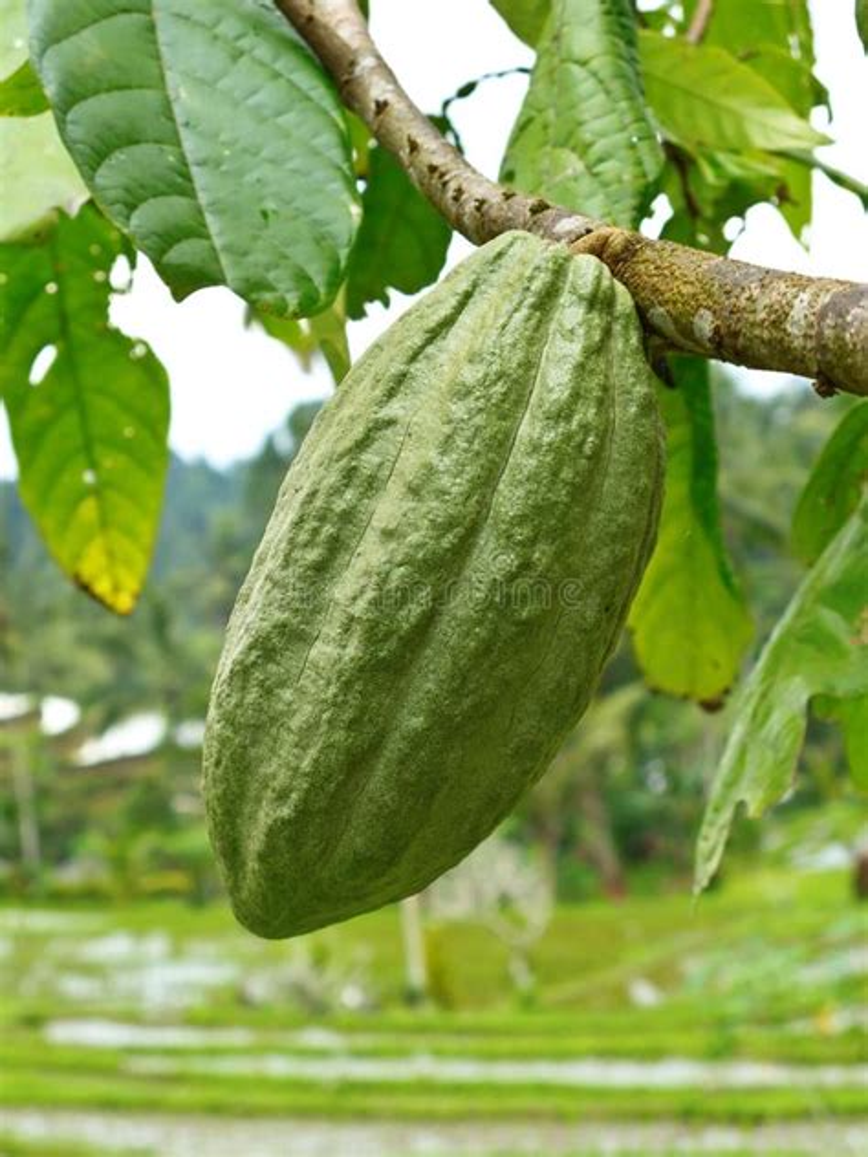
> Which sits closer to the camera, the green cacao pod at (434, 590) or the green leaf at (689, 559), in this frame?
The green cacao pod
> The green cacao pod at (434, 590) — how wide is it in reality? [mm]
83 mm
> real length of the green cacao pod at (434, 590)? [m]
0.173 m
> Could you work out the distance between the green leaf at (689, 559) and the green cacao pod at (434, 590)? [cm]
26.0 cm
